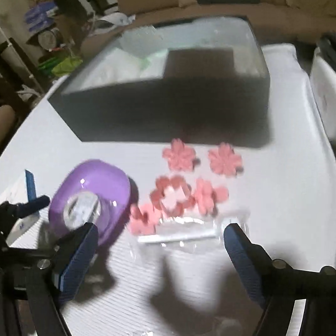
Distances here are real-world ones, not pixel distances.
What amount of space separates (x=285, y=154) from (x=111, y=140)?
0.278 metres

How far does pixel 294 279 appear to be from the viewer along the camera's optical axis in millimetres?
62

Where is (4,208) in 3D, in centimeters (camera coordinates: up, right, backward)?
(-5.3, -21.3, -18.2)

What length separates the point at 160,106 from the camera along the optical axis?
22.9cm

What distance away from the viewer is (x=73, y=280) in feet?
0.235

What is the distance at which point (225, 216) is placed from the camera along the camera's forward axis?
21.0cm

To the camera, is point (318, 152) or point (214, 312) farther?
point (318, 152)

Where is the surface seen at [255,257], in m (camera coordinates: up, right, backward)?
(-0.043, 0.043, -0.081)

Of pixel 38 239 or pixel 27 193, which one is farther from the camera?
pixel 27 193

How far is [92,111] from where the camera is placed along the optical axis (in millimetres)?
264

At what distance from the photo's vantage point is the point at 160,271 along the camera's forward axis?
19.2 cm

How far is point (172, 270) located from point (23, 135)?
0.579 metres

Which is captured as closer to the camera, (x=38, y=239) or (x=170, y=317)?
(x=170, y=317)

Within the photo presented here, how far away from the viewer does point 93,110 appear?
26.2 centimetres

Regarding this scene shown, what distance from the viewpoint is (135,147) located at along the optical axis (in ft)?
1.001

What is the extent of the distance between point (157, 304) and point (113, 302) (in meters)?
0.054

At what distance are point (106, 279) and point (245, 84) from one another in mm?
269
